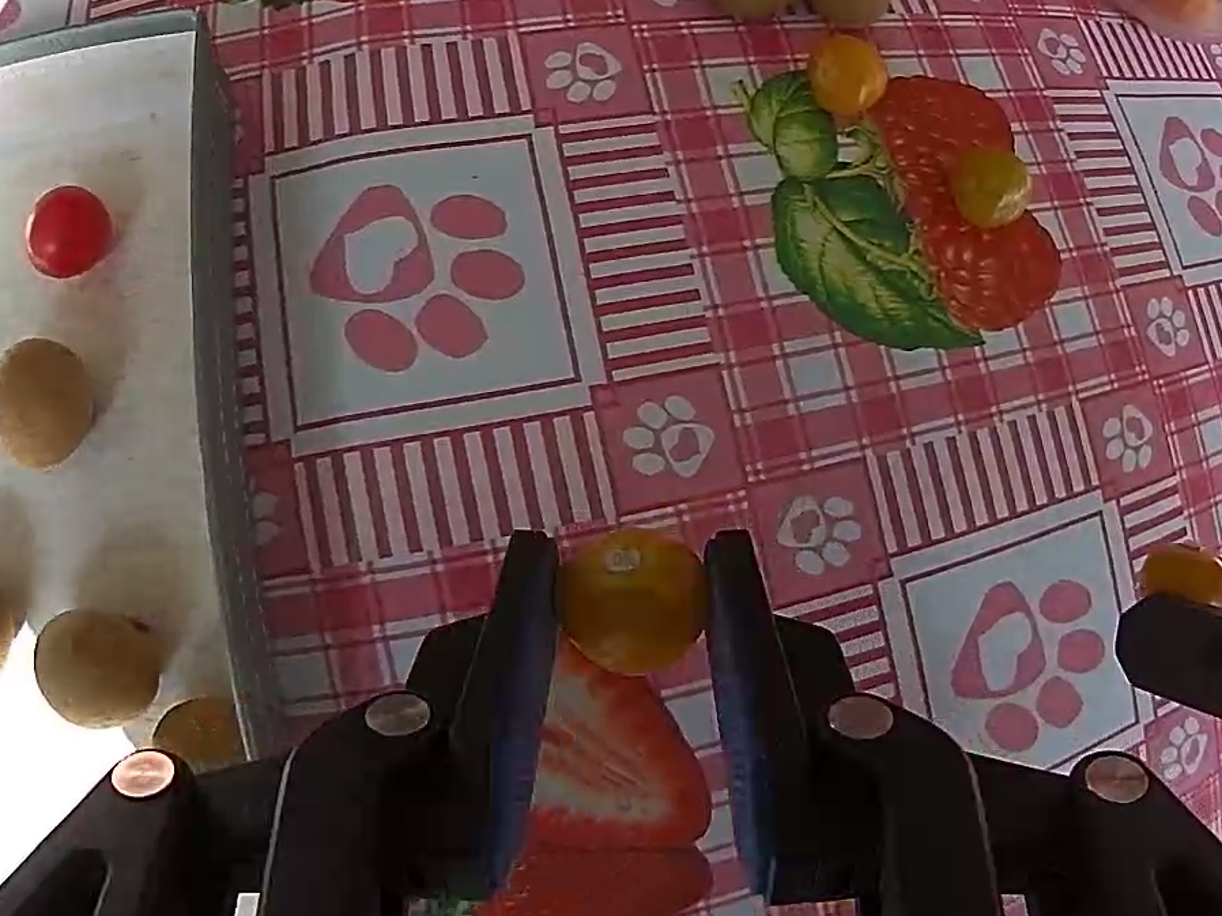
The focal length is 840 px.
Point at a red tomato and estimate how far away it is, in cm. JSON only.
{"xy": [67, 230], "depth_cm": 15.7}
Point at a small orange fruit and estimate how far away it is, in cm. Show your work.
Pixel: (845, 71)
Edges: (815, 44), (874, 103)
Apparent size = sqrt((874 - 815)^2 + (103 - 44)^2) = 83 px
Physical size ≈ 2.1 cm
Distance = focal length * physical size / apparent size = 840 * 2.1 / 83 = 21.3 cm
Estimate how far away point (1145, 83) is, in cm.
24.3
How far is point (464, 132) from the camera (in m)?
0.197
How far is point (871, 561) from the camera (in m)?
0.184
